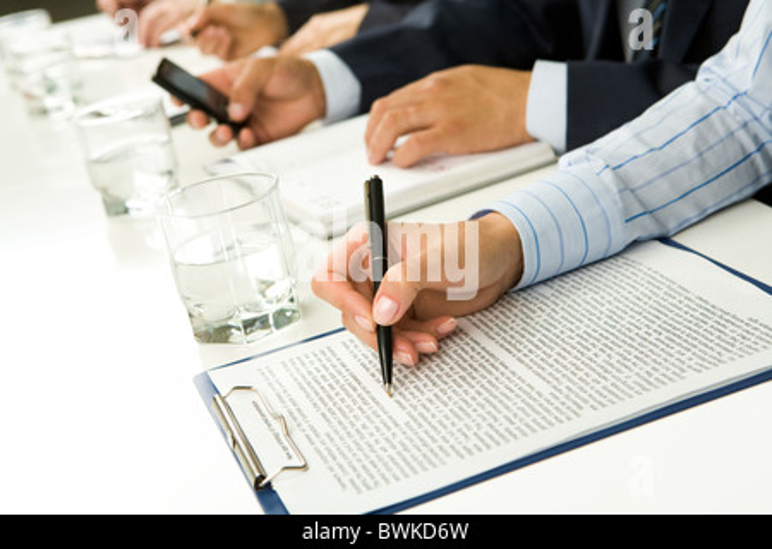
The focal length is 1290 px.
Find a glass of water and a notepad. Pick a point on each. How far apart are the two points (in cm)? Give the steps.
Glass of water: pixel (232, 258), depth ≈ 79.9 cm
Notepad: pixel (345, 170), depth ≈ 99.9 cm
Gap across the image ≈ 9.5 cm
Depth gap = 99.9 - 79.9 = 20.0 cm
Straight-line distance = √(gap across the image² + depth gap²) = √(9.5² + 20.0²) = 22.1 cm
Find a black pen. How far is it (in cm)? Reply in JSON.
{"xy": [379, 268], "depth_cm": 75.4}
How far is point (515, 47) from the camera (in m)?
1.249
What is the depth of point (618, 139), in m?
0.873
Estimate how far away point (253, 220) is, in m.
0.795
